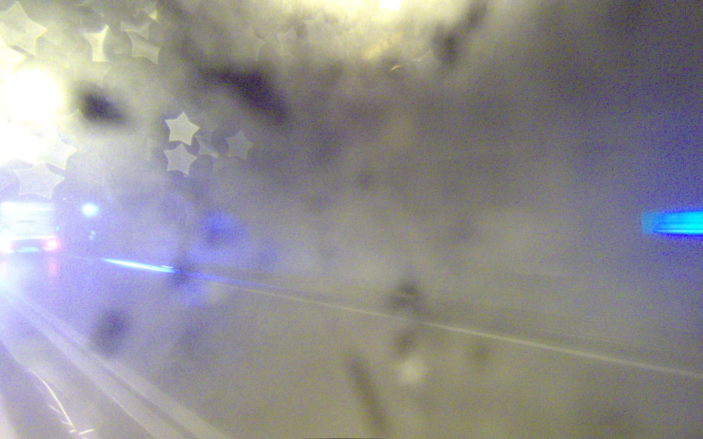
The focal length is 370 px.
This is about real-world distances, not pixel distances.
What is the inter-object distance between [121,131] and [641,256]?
15.2 metres

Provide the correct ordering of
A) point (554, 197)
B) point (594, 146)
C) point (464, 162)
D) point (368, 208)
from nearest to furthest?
point (594, 146) < point (554, 197) < point (464, 162) < point (368, 208)

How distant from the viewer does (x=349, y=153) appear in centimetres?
843

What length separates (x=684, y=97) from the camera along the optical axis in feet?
15.4

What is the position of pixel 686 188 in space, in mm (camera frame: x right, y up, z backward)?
(4444, 381, -4766)

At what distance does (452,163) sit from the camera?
684cm

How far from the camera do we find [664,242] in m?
4.86

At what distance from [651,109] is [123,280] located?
11935 mm

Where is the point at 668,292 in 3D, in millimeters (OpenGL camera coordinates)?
(4206, -939, -4765)

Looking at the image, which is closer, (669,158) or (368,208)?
(669,158)

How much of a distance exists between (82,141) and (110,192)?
13.9 metres

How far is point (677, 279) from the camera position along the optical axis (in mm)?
4714

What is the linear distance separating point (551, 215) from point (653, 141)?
1562 millimetres

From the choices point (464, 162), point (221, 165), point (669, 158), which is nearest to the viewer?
point (669, 158)

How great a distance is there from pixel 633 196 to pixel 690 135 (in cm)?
93

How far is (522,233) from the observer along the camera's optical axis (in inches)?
237

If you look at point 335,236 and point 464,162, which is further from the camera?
point 335,236

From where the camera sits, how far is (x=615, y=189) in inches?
207

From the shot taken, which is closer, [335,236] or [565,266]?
[565,266]

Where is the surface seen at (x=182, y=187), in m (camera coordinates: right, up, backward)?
(-6.28, 1.16, -14.04)

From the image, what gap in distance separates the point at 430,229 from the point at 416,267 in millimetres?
768

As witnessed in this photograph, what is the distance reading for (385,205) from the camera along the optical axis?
7899 mm

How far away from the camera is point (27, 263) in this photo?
15.7 metres
